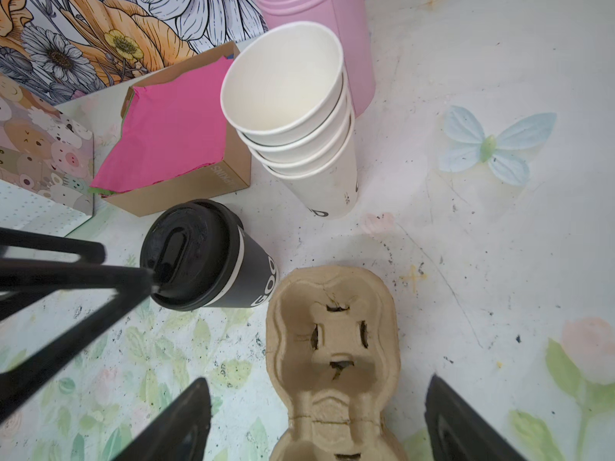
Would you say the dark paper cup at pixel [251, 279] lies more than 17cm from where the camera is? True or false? True
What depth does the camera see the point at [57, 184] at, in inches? 17.0in
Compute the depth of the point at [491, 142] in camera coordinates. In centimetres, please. 27.4cm
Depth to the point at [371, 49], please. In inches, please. 14.8in
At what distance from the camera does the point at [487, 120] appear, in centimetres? 28.4cm
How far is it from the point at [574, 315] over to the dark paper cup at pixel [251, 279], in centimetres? 27.7cm
